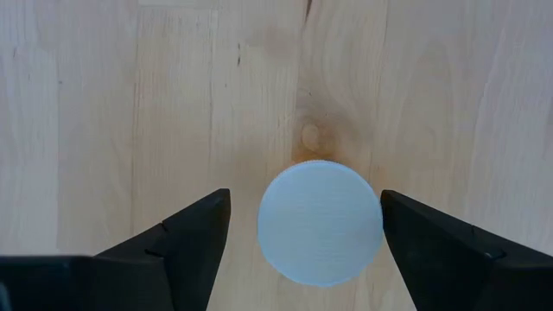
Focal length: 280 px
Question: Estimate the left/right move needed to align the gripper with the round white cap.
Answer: Right by 0.4 cm

